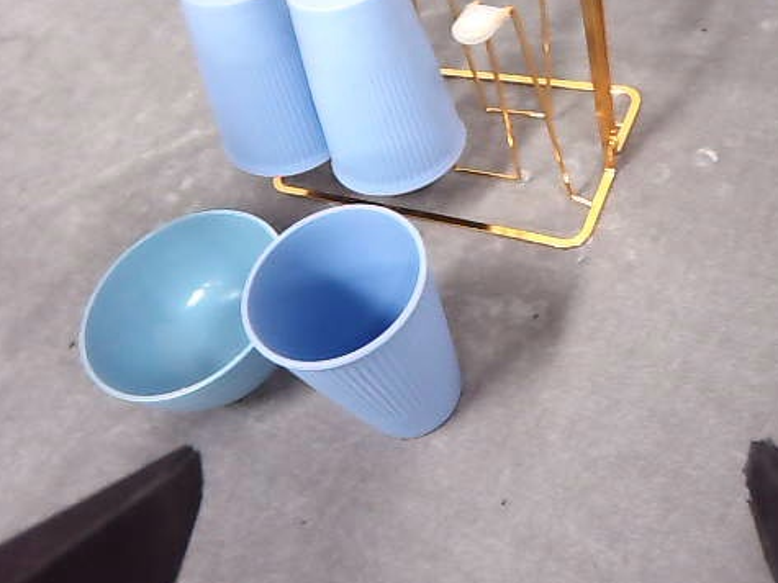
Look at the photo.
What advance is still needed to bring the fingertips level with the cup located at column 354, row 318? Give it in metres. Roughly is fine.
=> 0.24 m
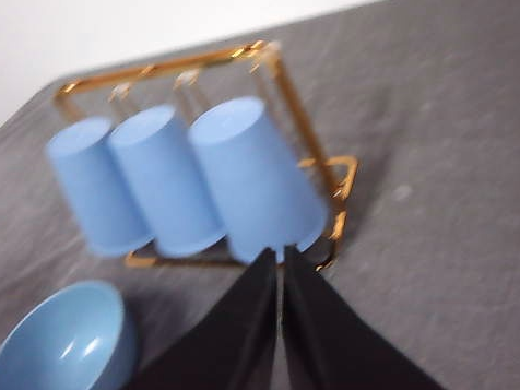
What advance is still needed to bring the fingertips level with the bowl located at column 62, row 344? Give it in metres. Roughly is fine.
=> 0.23 m
